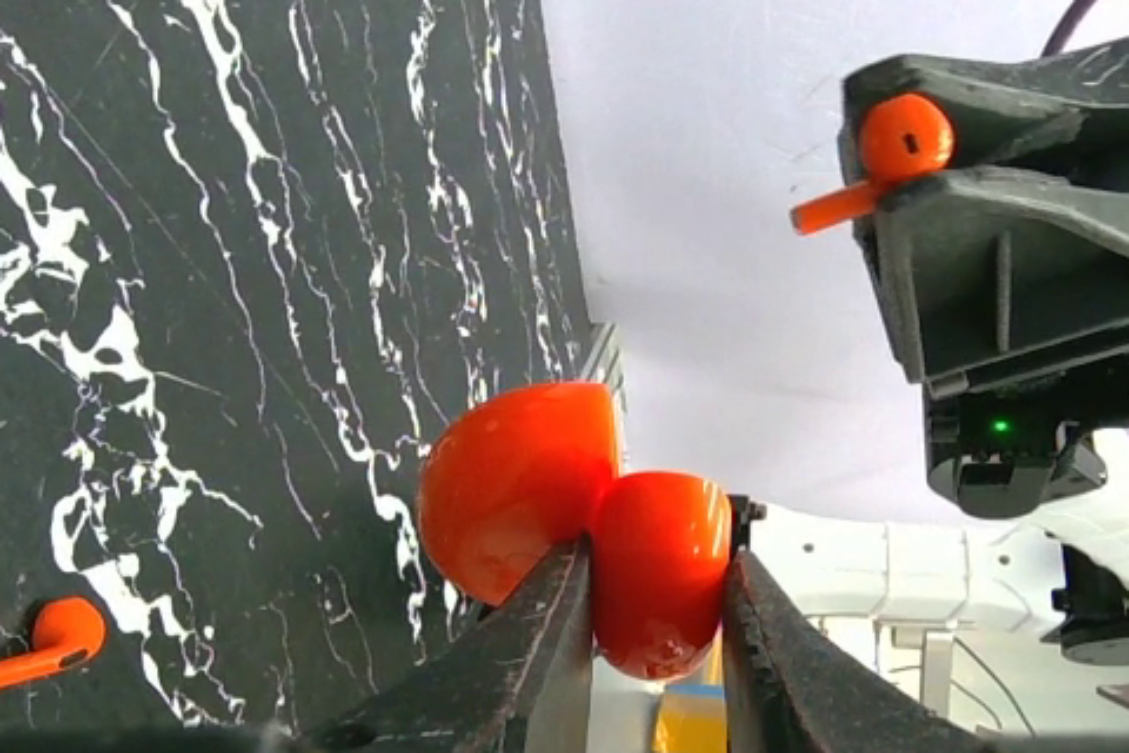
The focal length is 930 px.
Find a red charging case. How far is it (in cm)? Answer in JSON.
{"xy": [638, 558], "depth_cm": 13.0}
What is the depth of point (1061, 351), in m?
0.238
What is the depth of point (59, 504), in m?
0.239
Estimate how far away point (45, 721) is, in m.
0.234
